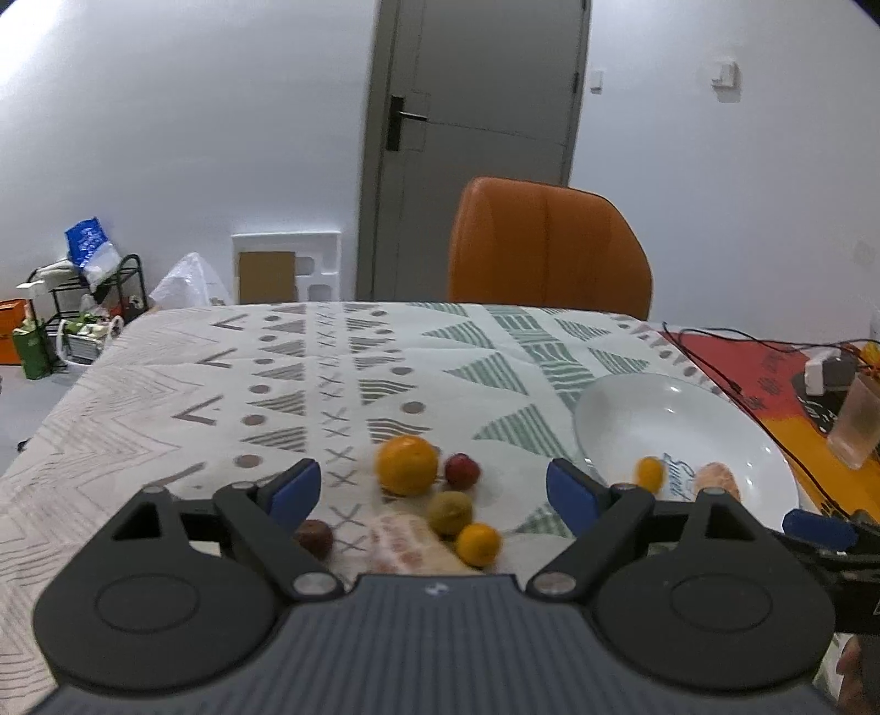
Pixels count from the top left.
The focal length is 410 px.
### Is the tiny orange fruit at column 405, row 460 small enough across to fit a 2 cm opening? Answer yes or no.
no

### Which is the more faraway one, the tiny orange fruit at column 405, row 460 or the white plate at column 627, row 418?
white plate

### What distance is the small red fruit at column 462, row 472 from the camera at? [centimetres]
25.7

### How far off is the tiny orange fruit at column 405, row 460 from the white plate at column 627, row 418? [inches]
8.0

